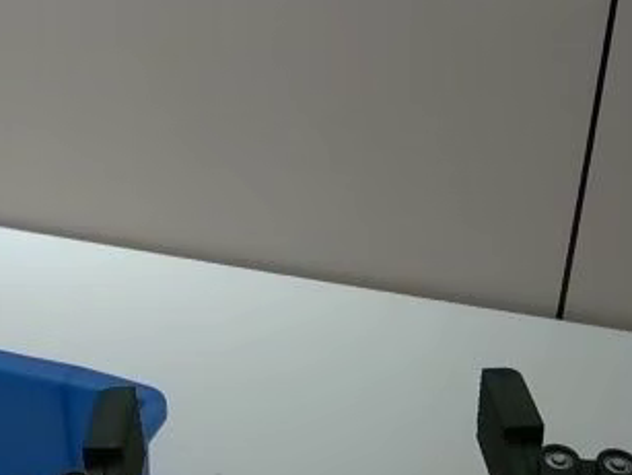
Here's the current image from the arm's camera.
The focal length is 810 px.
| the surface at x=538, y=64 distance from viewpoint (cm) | 51.4 |
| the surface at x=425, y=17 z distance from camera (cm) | 52.0 |
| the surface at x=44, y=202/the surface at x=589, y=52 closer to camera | surface at x=589, y=52 |
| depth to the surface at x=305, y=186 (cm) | 59.4 |
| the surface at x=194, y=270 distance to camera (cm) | 61.8 |
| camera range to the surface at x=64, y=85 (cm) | 61.0 |
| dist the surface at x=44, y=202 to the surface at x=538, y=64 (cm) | 40.1 |
